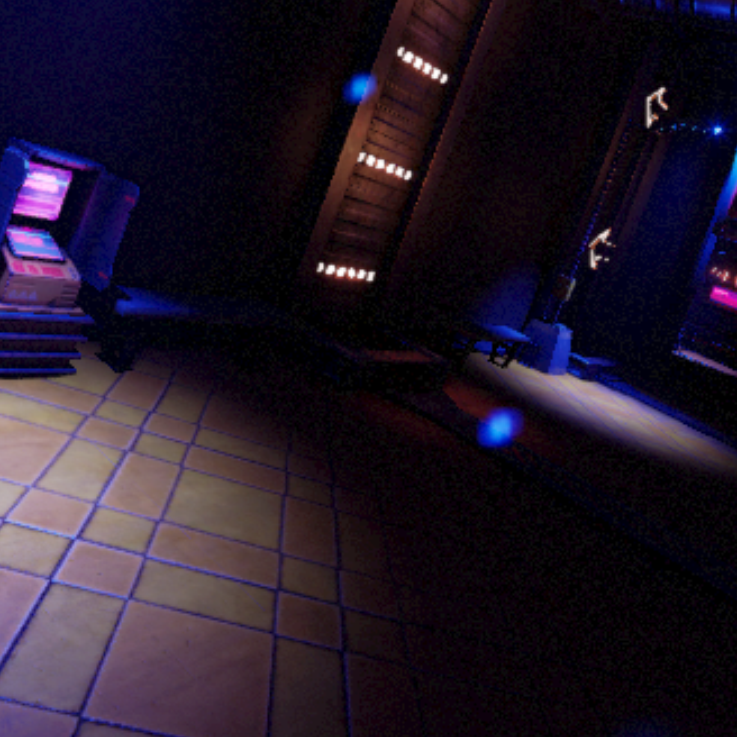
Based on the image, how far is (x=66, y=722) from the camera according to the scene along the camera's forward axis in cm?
374

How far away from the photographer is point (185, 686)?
417 cm

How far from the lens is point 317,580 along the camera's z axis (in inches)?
215

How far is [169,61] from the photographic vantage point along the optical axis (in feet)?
25.2

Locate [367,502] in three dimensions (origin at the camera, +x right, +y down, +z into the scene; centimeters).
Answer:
(2, 114, 687)

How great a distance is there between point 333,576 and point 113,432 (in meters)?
2.29

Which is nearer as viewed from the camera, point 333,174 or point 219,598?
point 219,598

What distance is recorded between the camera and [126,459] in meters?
6.10

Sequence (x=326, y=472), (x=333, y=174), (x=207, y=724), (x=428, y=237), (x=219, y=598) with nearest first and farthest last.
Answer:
(x=207, y=724) → (x=219, y=598) → (x=326, y=472) → (x=333, y=174) → (x=428, y=237)

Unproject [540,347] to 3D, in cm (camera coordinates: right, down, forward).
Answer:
(378, -55, 1560)

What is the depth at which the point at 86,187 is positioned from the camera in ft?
22.4

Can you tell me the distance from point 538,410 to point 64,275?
8.15m

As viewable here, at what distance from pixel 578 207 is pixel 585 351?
4012mm

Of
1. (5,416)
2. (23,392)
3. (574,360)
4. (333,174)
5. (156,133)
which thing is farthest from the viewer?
(574,360)

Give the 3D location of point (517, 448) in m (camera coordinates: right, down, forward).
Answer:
(2.00, 0.97, 9.70)

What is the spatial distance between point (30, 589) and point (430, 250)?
31.8ft

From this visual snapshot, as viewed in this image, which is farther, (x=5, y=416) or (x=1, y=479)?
(x=5, y=416)

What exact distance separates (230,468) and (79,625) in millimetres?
2345

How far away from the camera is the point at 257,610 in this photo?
16.2 ft

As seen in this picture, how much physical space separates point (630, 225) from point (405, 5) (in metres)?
11.4

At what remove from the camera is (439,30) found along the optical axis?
403 inches

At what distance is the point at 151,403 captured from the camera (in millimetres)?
7237
